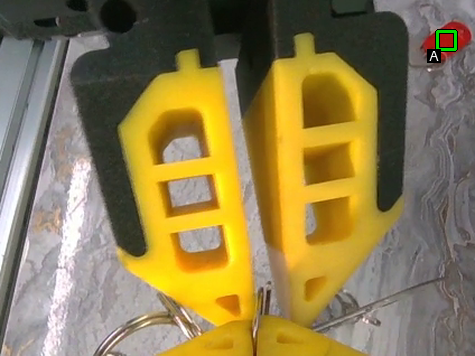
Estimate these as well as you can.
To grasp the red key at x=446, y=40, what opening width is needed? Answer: Approximately 2.3 centimetres.
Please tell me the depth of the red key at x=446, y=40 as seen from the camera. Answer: 33.3 centimetres, roughly.
